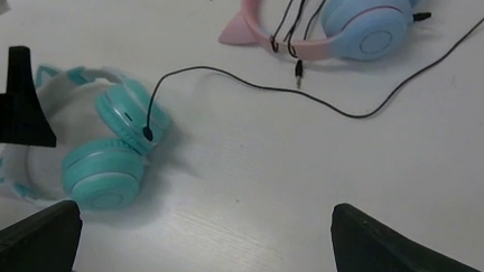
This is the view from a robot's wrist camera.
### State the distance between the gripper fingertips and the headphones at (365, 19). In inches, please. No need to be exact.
approx. 14 inches

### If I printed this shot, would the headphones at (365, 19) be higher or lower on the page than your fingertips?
higher

